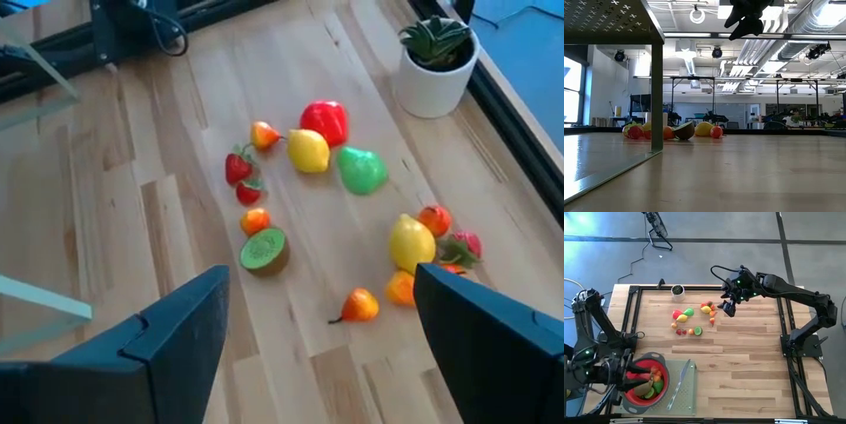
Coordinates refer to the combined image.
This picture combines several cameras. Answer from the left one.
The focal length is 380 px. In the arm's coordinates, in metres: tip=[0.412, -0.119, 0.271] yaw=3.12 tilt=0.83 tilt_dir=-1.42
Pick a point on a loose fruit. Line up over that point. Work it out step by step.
Loose fruit: pixel (362, 172)
Going straight down, the gripper lands at: (358, 360)
Error right in the picture ≈ 0.018 m
Error up in the picture ≈ 0.185 m
Picture right, in the arm's axes = (cos(yaw), sin(yaw)) = (cos(3.12), sin(3.12)) = (-1.000, 0.022)
Picture up, in the arm's axes = (-sin(yaw), cos(yaw)) = (-0.022, -1.000)
Move = error right * picture right + error up * picture up = 0.018 * (-1.000, 0.022) + 0.185 * (-0.022, -1.000) = (-0.022, -0.185) m
Target = tip + move = (0.412, -0.119) + (-0.022, -0.185) = (0.390, -0.304) m
Length of the move = sqrt((-0.022)^2 + (-0.185)^2) = 0.186 m
Lined up already (within 0.02 m)? 0.186 >= 0.02, so no
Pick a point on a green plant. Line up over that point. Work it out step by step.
Green plant: pixel (437, 62)
Going straight down, the gripper lands at: (358, 360)
Error right in the picture ≈ 0.102 m
Error up in the picture ≈ 0.273 m
Picture right, in the arm's axes = (cos(yaw), sin(yaw)) = (cos(3.12), sin(3.12)) = (-1.000, 0.022)
Picture up, in the arm's axes = (-sin(yaw), cos(yaw)) = (-0.022, -1.000)
Move = error right * picture right + error up * picture up = 0.102 * (-1.000, 0.022) + 0.273 * (-0.022, -1.000) = (-0.108, -0.271) m
Target = tip + move = (0.412, -0.119) + (-0.108, -0.271) = (0.304, -0.390) m
Length of the move = sqrt((-0.108)^2 + (-0.271)^2) = 0.292 m
Lined up already (within 0.02 m)? 0.292 >= 0.02, so no
